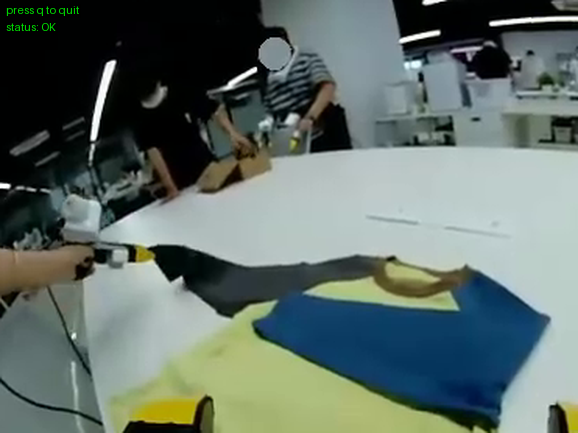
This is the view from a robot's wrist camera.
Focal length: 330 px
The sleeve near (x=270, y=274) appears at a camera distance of 0.53 meters.
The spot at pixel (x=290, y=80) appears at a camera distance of 1.79 meters.
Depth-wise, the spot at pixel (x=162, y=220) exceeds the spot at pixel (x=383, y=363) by 0.99 meters.
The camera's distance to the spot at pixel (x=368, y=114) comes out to 2.96 meters.
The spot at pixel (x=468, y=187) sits 0.64 meters from the camera.
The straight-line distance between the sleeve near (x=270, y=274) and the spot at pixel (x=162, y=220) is 0.88 meters.
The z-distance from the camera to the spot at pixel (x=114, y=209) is 4.53 meters.
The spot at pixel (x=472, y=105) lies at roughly 2.14 meters from the camera.
